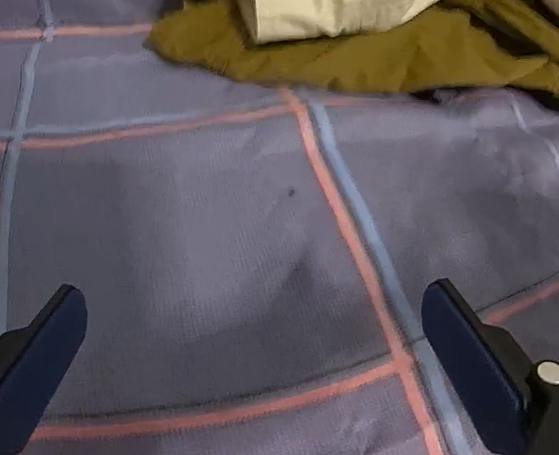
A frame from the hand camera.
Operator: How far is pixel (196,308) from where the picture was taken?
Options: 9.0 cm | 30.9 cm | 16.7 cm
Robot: 16.7 cm
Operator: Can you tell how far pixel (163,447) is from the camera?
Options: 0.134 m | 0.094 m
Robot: 0.134 m
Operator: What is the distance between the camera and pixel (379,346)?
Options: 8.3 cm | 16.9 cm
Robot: 16.9 cm
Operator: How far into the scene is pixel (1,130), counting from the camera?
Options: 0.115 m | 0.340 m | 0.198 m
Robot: 0.198 m
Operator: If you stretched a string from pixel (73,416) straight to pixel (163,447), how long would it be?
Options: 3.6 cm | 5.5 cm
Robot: 3.6 cm
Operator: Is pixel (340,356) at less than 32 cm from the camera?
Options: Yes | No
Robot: Yes
